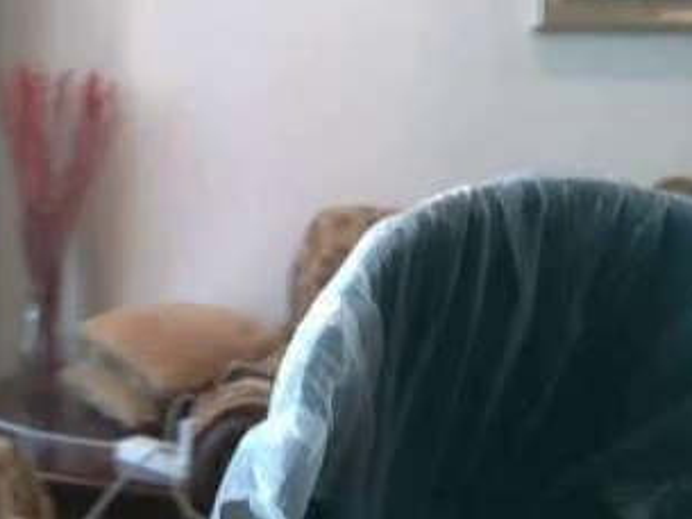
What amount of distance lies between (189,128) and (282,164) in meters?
0.32

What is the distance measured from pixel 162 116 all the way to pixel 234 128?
0.24m

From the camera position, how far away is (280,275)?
7.591 ft

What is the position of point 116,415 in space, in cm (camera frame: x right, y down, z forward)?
(-59.3, 30.2, 183.5)

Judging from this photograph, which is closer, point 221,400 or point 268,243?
point 221,400

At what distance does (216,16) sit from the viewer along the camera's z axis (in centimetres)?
232.2

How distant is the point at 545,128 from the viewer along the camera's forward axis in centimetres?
226.7

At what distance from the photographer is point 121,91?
2348mm

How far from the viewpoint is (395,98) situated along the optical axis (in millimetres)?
2291

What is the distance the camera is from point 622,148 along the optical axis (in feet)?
7.39

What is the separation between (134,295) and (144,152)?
0.35m

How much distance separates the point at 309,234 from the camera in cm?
204.8

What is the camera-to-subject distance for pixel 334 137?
230.4 centimetres

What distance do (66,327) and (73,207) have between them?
1.105ft

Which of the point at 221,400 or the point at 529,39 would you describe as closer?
the point at 221,400

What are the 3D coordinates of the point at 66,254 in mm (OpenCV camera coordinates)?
(-938, -13, 2369)

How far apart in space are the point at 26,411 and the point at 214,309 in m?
0.56

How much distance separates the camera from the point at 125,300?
2.35 meters

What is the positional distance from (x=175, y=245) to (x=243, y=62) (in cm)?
49.1

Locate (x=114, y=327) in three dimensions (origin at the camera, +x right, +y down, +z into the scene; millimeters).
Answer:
(-619, 135, 1897)
